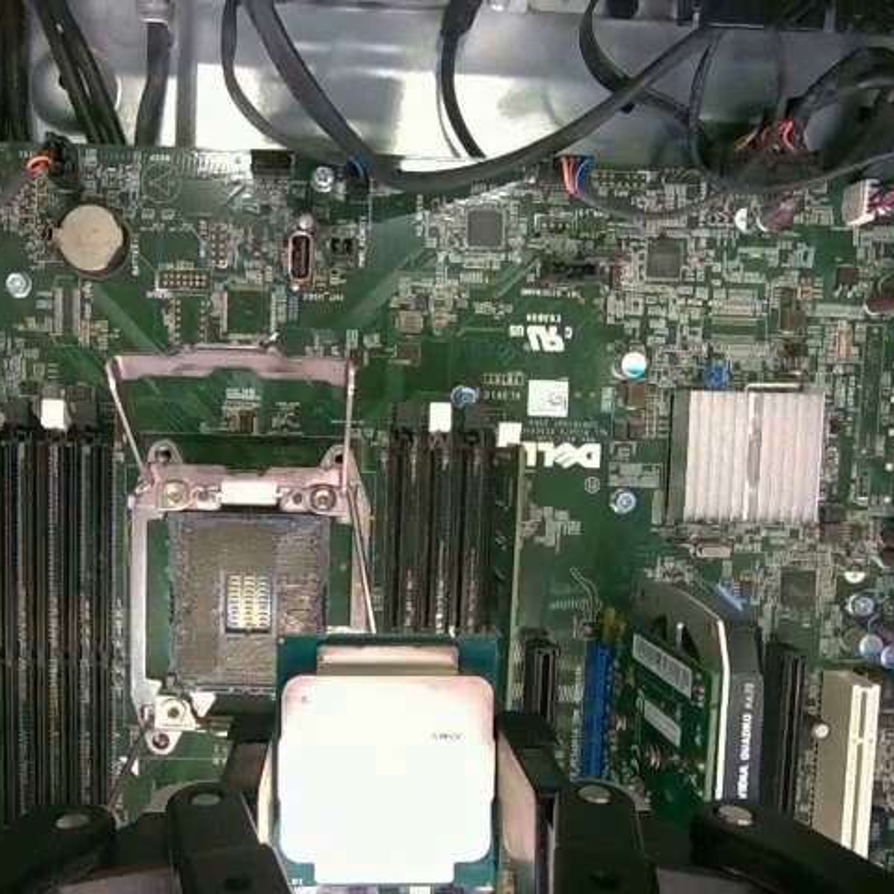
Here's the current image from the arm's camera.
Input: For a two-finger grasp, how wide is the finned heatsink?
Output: Approx. 4.7cm
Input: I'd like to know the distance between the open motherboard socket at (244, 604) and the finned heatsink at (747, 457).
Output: Approx. 16.8cm
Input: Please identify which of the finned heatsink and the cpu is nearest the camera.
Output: The cpu
